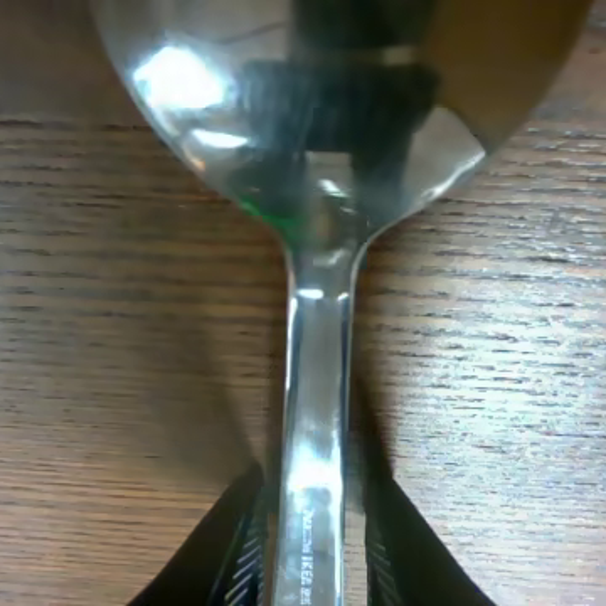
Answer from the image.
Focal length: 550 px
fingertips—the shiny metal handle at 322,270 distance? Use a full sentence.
Right now, the shiny metal handle at 322,270 is 4.6 cm from the gripper tips.
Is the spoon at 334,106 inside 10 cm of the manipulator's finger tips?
Yes
